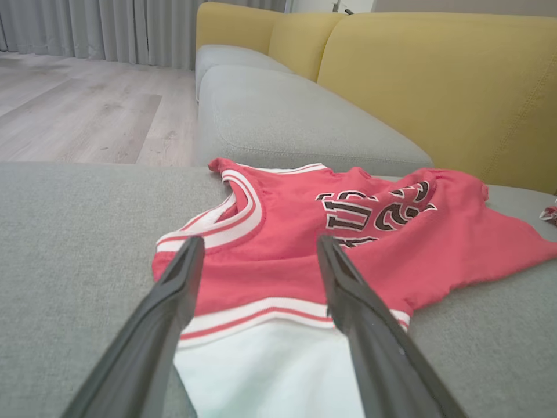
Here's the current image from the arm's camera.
* **point <89, 63> vs point <51, 280> closest:** point <51, 280>
* **point <480, 196> vs point <553, 88> closest:** point <480, 196>
* **point <40, 84> vs point <512, 332> closest:** point <512, 332>
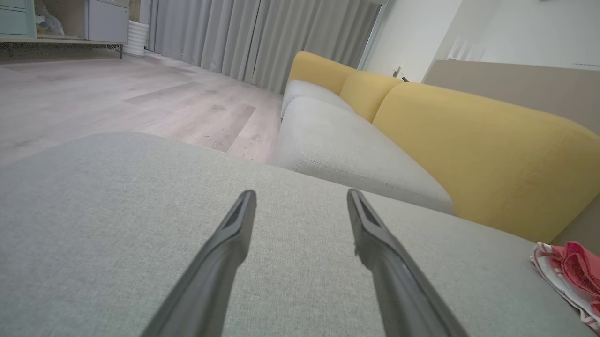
* **point <135, 178> vs point <84, 40> closest:** point <135, 178>
* **point <507, 306> vs point <49, 74> closest:** point <507, 306>
* **point <205, 110> vs point <154, 216> closest:** point <154, 216>
